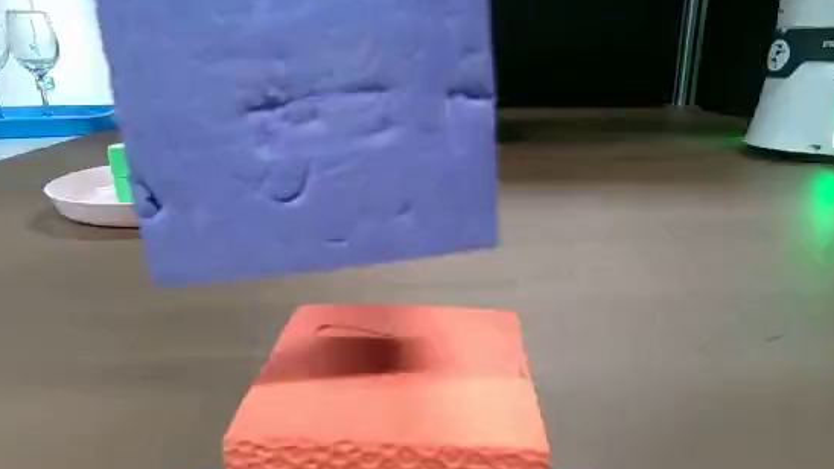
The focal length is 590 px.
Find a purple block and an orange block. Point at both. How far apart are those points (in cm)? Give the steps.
Purple block: pixel (302, 72), depth ≈ 8.6 cm
Orange block: pixel (385, 460), depth ≈ 10.5 cm
Difference across the image ≈ 6.4 cm
Depth difference = 10.5 - 8.6 = 1.9 cm
Straight-line distance = sqrt(difference across the image^2 + depth difference^2) = sqrt(6.4^2 + 1.9^2) = 6.7 cm
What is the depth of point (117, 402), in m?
0.223
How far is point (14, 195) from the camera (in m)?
0.539
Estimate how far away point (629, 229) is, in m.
0.439
